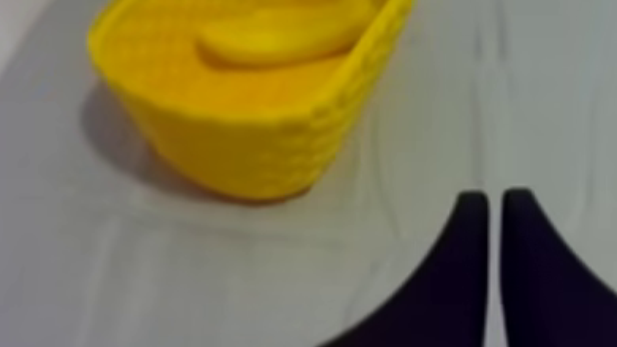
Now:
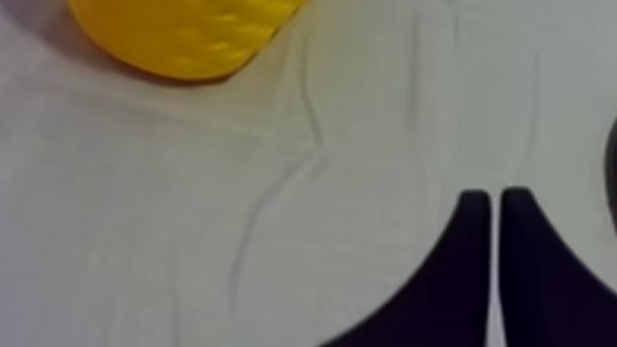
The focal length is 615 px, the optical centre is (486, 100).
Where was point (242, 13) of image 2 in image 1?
[309, 151]
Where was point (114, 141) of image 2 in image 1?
[222, 267]
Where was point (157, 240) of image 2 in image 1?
out of view
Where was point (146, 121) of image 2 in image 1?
[246, 243]
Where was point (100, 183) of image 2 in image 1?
[217, 307]
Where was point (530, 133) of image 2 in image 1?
[589, 190]
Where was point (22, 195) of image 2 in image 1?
[155, 328]
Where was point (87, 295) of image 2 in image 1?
out of view
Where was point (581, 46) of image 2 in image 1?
out of view
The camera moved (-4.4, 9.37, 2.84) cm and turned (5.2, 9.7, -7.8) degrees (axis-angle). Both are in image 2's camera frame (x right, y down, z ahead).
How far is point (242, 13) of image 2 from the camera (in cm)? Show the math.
Match in image 1: (309, 151)
Lens distortion: too large to triangulate
Depth ≈ 31.9 cm
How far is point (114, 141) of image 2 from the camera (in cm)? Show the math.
Match in image 1: (222, 267)
Lens distortion: too large to triangulate
Depth ≈ 30.6 cm
